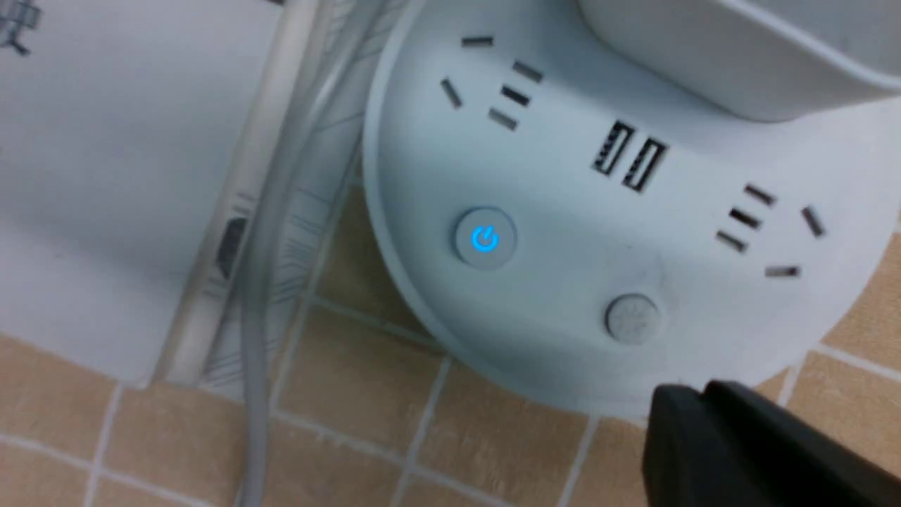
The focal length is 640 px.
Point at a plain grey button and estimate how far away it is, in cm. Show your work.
Position in the image: (632, 318)
Endpoints: (605, 319), (661, 319)
Apparent size = 661 − 605 = 56 px
Actual size ≈ 1.4 cm
Distance = focal length × actual size / apparent size = 640 × 1.4 / 56 = 16.0 cm
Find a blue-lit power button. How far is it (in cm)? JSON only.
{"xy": [484, 238], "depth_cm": 15.8}
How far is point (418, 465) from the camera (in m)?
0.199
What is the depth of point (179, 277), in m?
0.163
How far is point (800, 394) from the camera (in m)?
0.189
